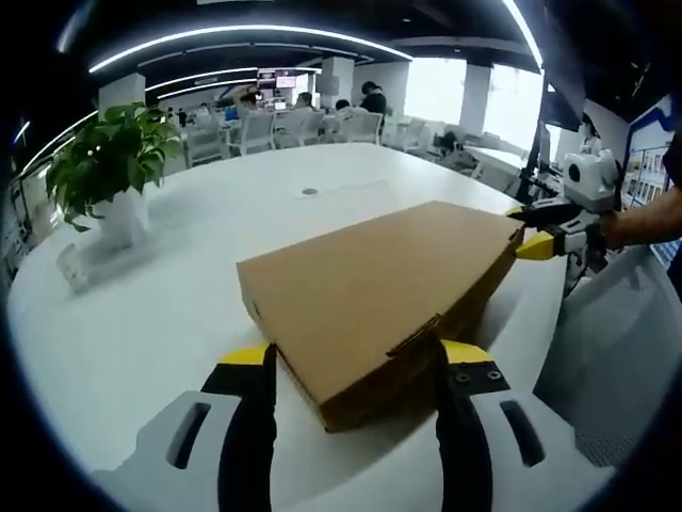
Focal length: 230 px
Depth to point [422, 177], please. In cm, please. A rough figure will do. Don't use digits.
seventy-five centimetres
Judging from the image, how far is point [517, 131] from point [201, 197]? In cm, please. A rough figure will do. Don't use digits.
five hundred twelve centimetres
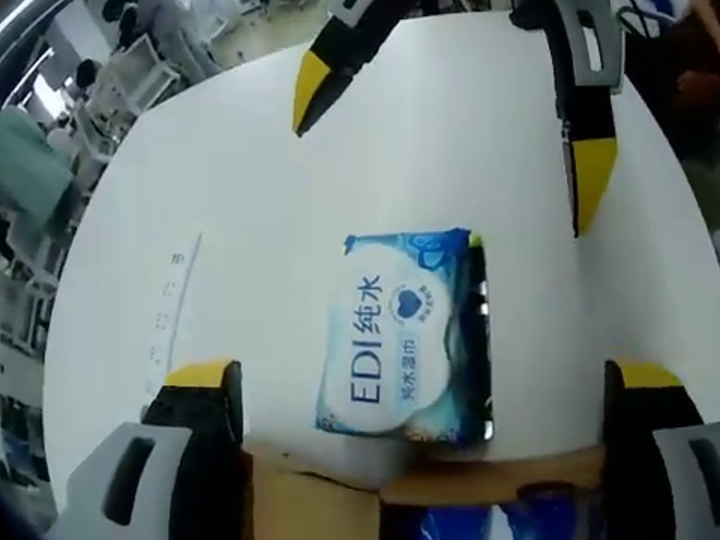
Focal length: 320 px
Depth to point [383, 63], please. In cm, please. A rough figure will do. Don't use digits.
thirty-nine centimetres
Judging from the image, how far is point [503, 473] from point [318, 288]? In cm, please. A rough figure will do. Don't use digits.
twenty centimetres
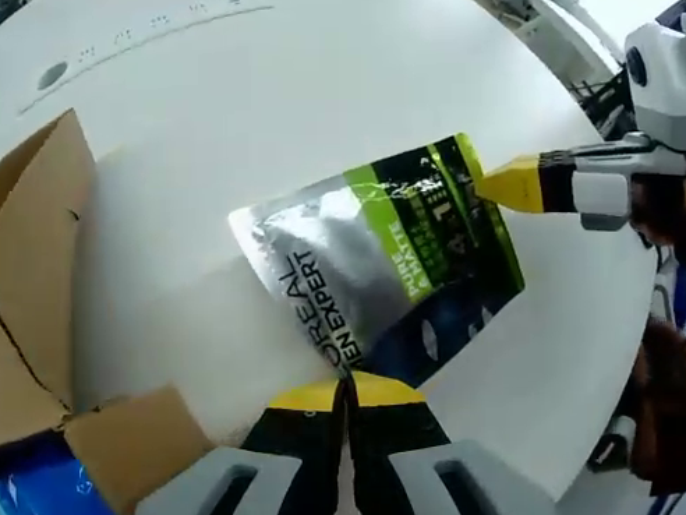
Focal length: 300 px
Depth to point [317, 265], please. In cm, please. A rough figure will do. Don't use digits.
thirteen centimetres
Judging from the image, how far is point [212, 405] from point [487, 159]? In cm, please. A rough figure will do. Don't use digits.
twenty-five centimetres
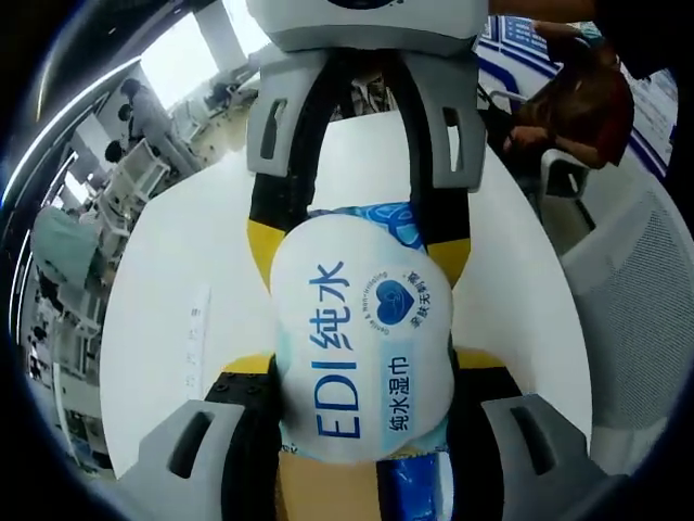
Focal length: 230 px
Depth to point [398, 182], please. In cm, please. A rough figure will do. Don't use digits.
thirty-eight centimetres
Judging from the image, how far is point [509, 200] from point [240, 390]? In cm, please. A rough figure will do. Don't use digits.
forty-one centimetres
